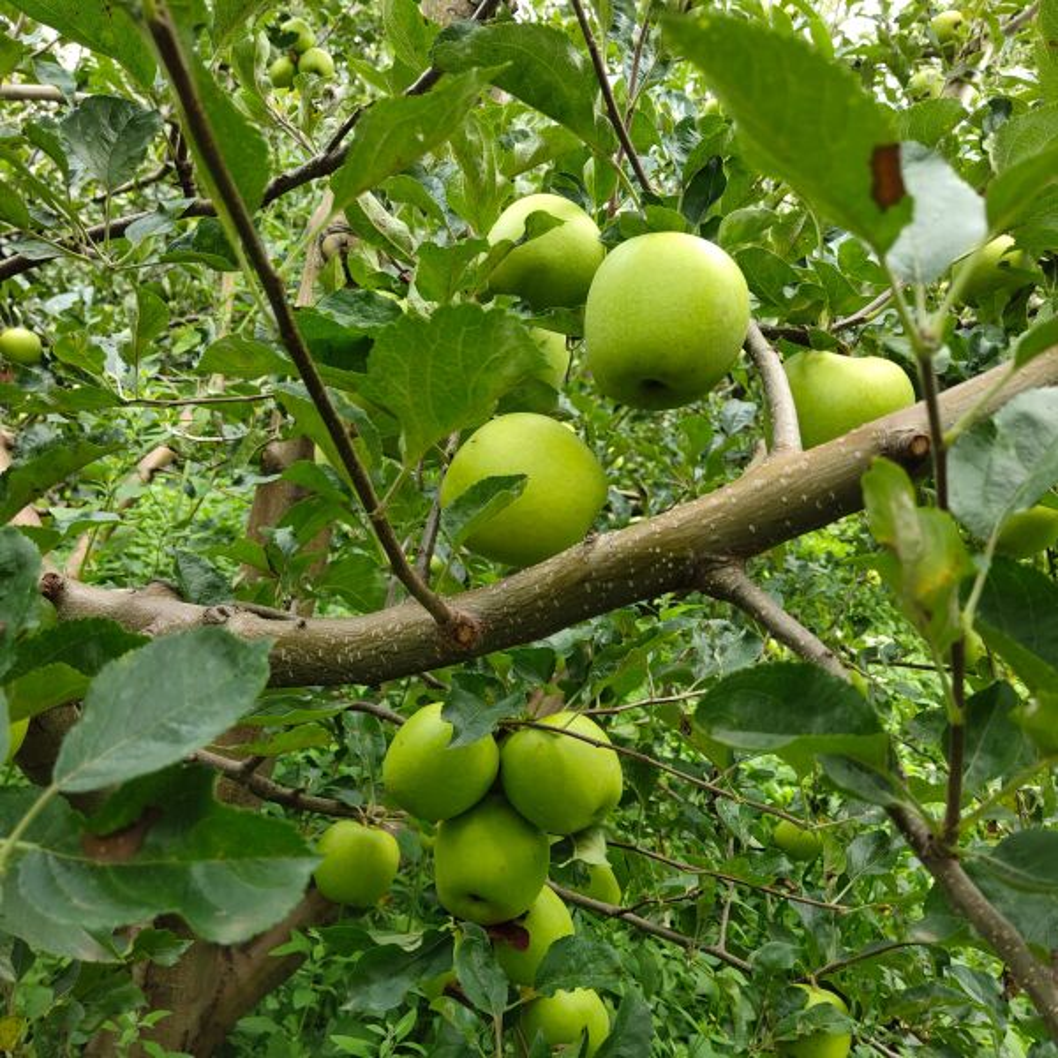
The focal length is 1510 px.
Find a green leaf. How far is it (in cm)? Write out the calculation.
Position in the image: (799, 119)
Endpoints: (674, 16), (903, 224)
Span in the image = √((903 - 674)² + (224 - 16)²) = 309 px
True span ≈ 7.8 cm
Distance = focal length × true span / span in the image = 1510 × 7.8 / 309 = 38.1 cm
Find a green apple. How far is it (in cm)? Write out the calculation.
Position in the image: (663, 320)
Endpoints: (623, 402), (704, 240)
Span in the image = √((704 - 623)² + (402 - 240)²) = 181 px
True span ≈ 7.3 cm
Distance = focal length × true span / span in the image = 1510 × 7.3 / 181 = 60.9 cm
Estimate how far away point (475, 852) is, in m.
0.733
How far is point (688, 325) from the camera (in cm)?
59.7
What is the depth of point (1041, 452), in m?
0.446
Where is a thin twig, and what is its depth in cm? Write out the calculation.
Position in the image: (649, 926)
Endpoints: (549, 884), (752, 968)
Span in the image = √((752 - 549)² + (968 - 884)²) = 220 px
True span ≈ 13.2 cm
Distance = focal length × true span / span in the image = 1510 × 13.2 / 220 = 90.6 cm
